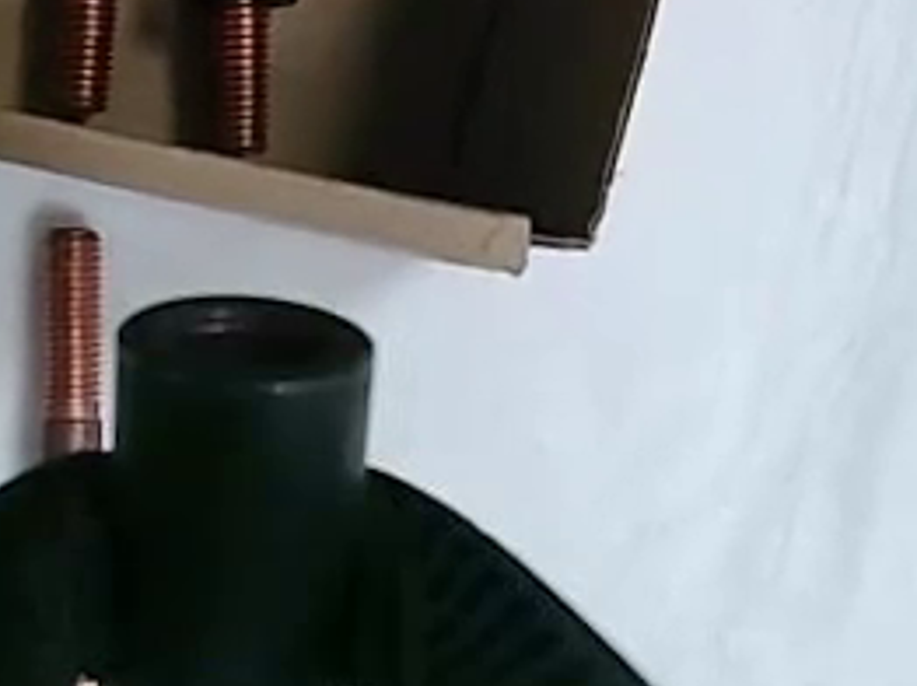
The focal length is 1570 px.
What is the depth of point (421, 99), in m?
0.243
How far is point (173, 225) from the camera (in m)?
0.246
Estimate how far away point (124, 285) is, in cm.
24.5
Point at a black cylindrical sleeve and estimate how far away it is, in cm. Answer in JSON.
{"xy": [243, 432], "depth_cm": 12.2}
